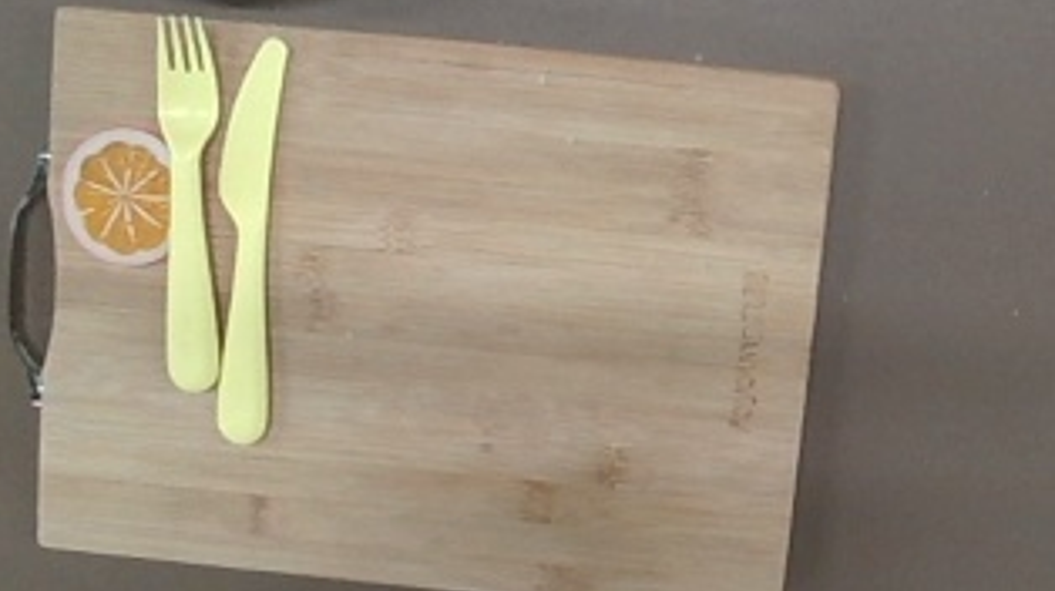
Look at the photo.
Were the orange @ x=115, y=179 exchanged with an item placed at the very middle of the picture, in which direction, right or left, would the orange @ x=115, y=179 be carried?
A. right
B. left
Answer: A.
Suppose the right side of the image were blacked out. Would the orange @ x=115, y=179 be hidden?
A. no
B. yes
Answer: A.
